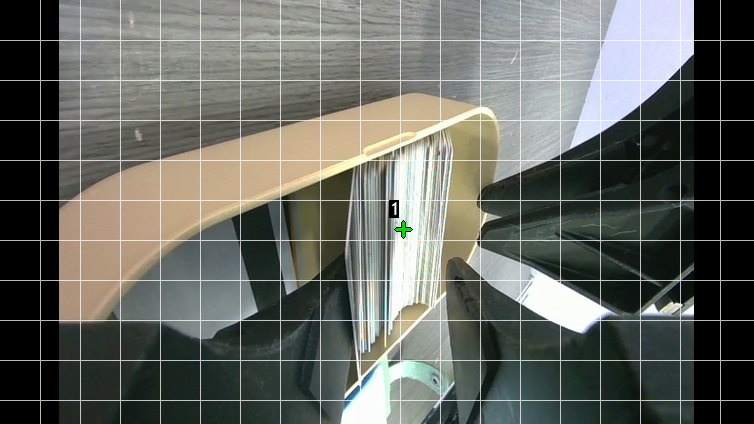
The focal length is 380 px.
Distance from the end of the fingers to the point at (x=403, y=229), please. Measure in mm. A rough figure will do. 15
